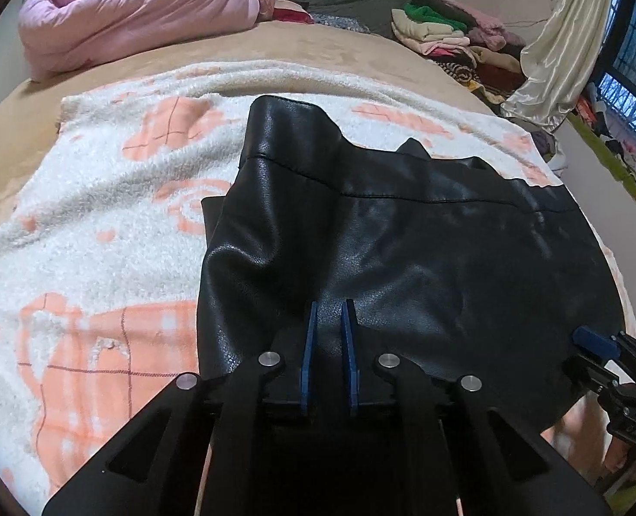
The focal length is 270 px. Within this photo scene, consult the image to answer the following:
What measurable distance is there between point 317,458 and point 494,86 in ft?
6.486

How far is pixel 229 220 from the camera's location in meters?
0.128

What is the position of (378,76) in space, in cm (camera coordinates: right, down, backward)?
(14.3, -43.5, -52.0)

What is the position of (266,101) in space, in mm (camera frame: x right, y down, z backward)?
(-33, -96, -142)

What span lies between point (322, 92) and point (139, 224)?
1.073ft

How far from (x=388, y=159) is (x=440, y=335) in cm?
13.1

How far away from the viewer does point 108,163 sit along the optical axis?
18.8 cm

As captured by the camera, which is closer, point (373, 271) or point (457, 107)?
point (373, 271)

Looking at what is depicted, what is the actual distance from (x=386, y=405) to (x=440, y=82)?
974mm

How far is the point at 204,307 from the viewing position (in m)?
0.109

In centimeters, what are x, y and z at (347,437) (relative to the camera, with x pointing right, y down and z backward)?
(1.1, 7.2, -8.8)

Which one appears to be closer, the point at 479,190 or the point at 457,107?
the point at 479,190

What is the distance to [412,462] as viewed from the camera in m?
0.041

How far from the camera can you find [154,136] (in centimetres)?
21.1

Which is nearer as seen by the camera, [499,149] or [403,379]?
[403,379]

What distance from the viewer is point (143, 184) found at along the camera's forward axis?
0.171 m

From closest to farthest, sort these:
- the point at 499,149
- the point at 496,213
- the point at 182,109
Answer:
the point at 496,213 → the point at 182,109 → the point at 499,149

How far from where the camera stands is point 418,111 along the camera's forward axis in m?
0.404

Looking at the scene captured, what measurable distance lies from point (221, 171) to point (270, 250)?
125 mm

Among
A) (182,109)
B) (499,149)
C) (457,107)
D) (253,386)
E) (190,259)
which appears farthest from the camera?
(457,107)

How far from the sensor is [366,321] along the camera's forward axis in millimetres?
126

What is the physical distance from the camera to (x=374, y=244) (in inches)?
5.92

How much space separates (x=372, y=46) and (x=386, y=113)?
83.8cm
